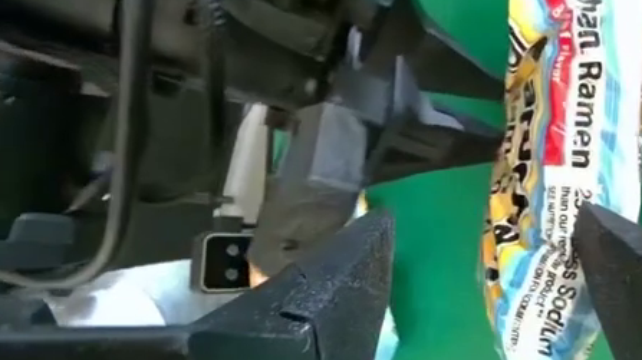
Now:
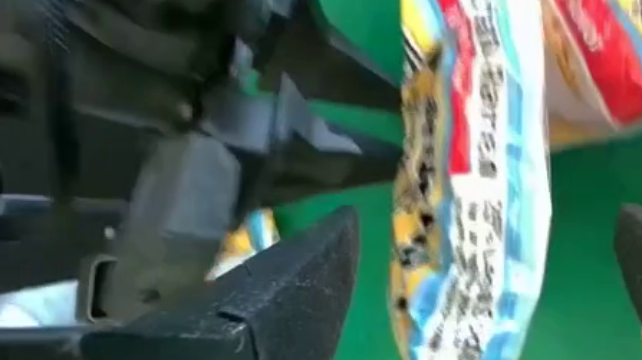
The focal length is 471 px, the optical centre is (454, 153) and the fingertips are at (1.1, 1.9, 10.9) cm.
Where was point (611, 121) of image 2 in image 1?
out of view
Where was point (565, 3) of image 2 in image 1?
out of view
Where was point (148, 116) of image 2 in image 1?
[279, 96]
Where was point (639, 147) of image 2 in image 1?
out of view
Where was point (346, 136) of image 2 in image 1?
[452, 116]
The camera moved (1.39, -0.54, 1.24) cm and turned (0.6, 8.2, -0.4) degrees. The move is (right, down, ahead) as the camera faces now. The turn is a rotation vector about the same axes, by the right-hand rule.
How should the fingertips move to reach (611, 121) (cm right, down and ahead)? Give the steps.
Match in image 1: out of view, so can't triangulate
Estimated depth: about 14.8 cm
Right of the camera = (x - centre x) * depth / focal length = (611 - 454) * 14.8 / 471 = 4.9 cm
Down from the camera = (y - centre y) * depth / focal length = (121 - 153) * 14.8 / 471 = -1.0 cm
Offset = (right, down, depth) - fingertips = (4.9, -1.0, 14.8) - (1.1, 1.9, 10.9) = (3.8, -2.9, 3.9) cm
Between the fingers? no
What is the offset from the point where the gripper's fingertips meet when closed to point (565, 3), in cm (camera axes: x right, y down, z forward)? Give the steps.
Match in image 1: out of view, so can't triangulate
Estimated depth: about 15.3 cm
Right of the camera = (x - centre x) * depth / focal length = (565 - 454) * 15.3 / 471 = 3.6 cm
Down from the camera = (y - centre y) * depth / focal length = (3 - 153) * 15.3 / 471 = -4.9 cm
Offset = (right, down, depth) - fingertips = (3.6, -4.9, 15.3) - (1.1, 1.9, 10.9) = (2.5, -6.8, 4.4) cm
Between the fingers? no
